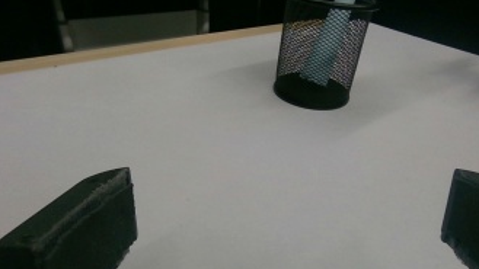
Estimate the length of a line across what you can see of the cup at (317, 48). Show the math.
True size ≈ 7.3 cm
Edge pixels: (282, 44), (358, 53)
Apparent size = √((358 - 282)² + (53 - 44)²) = 77 px
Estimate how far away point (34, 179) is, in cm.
20.0
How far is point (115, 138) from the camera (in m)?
0.244
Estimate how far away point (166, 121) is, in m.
0.273
